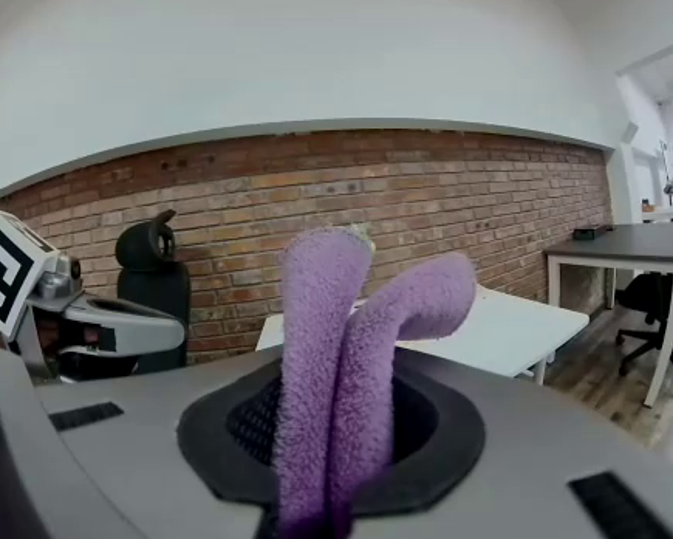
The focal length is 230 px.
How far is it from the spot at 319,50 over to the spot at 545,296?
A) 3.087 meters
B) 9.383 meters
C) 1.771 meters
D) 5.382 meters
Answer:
C)
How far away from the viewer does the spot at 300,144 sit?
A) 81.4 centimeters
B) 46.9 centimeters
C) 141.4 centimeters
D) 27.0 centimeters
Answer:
A)
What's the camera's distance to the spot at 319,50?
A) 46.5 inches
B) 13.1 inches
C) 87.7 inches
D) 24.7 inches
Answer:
D)
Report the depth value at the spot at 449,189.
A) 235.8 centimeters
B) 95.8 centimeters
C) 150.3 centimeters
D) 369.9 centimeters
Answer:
B)
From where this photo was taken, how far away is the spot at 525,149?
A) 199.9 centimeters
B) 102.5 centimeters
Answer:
B)
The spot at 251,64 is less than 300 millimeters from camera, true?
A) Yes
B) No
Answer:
B)
